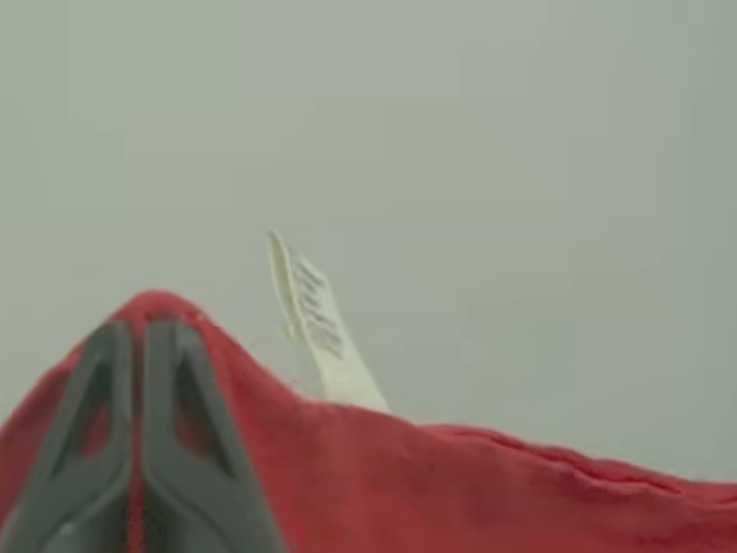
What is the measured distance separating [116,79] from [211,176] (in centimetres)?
8.1

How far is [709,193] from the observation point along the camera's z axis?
2.439ft

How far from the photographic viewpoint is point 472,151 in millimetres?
631

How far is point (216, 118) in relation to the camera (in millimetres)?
505

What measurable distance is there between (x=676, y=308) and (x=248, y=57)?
0.412 metres

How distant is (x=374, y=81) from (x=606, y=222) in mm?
228

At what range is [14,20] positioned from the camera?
43.3 cm

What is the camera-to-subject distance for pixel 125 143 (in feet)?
1.542

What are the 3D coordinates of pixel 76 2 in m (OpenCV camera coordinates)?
(-0.160, -0.154, 0.454)

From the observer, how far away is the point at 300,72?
542 millimetres

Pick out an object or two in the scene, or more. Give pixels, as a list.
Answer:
- small white label (321,329)

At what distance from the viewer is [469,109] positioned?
626 millimetres

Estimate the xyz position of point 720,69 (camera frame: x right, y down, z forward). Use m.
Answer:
(0.261, -0.160, 0.748)

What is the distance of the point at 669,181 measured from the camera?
2.378 feet
